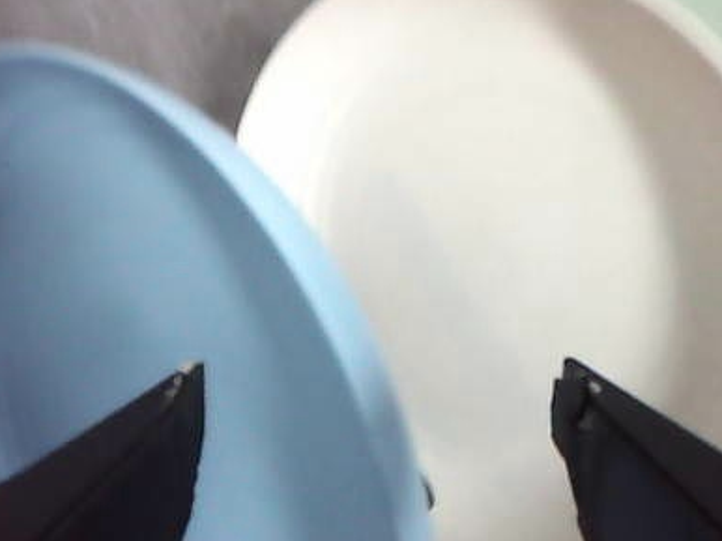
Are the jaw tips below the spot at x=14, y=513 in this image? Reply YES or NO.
NO

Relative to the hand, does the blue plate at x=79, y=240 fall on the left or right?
left

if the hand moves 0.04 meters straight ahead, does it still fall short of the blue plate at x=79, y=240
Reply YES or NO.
YES

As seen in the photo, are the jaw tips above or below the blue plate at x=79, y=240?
below

